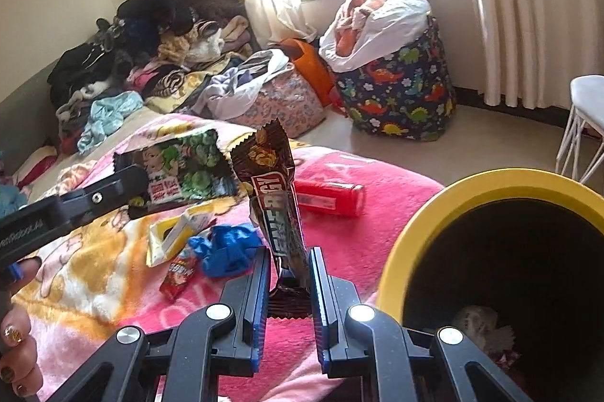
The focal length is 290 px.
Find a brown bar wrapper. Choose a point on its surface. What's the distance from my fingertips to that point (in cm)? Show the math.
Where the fingertips would meet: at (292, 264), depth: about 12.9 cm
Brown bar wrapper: at (263, 162), depth: about 12.3 cm
Forward = object depth - fingertip depth = 12.3 - 12.9 = -0.6 cm
Right of the fingertips: about -1.2 cm
Down from the fingertips: about -4.6 cm
Distance = sqrt(forward^2 + right^2 + down^2) = sqrt((-0.6)^2 + (-1.2)^2 + (-4.6)^2) = 4.8 cm
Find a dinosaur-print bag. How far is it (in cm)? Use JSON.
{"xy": [404, 93], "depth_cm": 103.8}
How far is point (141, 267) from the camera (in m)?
0.328
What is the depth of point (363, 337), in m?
0.071
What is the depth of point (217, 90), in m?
1.375
